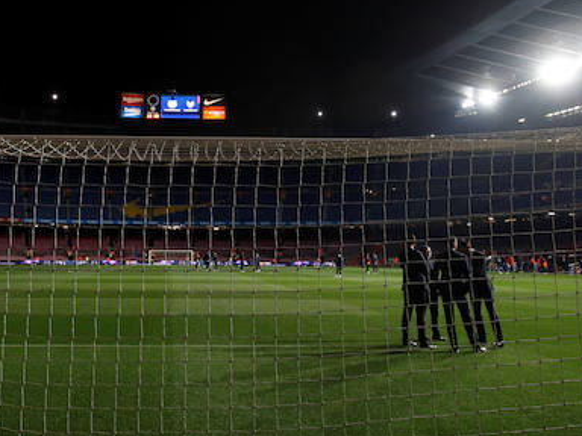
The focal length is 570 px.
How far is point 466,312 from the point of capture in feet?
23.6

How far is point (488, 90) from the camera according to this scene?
3068 cm

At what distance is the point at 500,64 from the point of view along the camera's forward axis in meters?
27.1

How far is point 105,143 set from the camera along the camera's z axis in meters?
2.97

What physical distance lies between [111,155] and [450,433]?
9.40ft

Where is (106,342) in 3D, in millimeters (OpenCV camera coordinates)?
(-2361, 1553, 7121)

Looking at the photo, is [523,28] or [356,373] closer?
[356,373]

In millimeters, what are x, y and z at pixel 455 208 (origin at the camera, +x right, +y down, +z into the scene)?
(7358, -677, 28685)

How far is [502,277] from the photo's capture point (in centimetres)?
2240

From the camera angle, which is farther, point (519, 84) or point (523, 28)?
point (519, 84)

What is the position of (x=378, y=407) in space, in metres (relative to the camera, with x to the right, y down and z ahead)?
(0.59, 1.40, 4.71)

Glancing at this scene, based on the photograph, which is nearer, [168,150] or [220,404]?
[168,150]

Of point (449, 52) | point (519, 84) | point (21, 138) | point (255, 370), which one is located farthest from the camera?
point (519, 84)

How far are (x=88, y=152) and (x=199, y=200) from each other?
1318 inches

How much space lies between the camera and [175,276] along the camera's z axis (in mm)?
21091

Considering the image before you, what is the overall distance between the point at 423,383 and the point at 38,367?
364cm

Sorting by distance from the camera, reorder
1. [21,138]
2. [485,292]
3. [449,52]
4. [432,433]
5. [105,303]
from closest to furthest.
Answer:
[21,138]
[432,433]
[485,292]
[105,303]
[449,52]

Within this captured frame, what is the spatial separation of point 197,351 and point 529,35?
68.3 ft

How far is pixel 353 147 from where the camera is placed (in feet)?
10.8

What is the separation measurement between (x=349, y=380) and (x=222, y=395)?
128 cm

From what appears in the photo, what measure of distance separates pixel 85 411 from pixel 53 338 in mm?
3419

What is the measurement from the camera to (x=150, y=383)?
502cm

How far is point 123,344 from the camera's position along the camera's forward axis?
23.2ft
